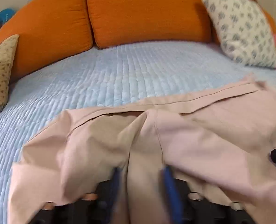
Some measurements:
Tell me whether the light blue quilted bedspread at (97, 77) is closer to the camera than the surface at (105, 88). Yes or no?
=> No
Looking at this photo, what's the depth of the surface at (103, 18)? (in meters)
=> 0.568 meters
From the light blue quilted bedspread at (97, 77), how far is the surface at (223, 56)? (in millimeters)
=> 550 millimeters
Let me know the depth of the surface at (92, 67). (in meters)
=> 0.499 meters
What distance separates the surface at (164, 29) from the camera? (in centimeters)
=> 61.5 centimeters
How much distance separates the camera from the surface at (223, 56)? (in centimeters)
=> 54.0 centimeters
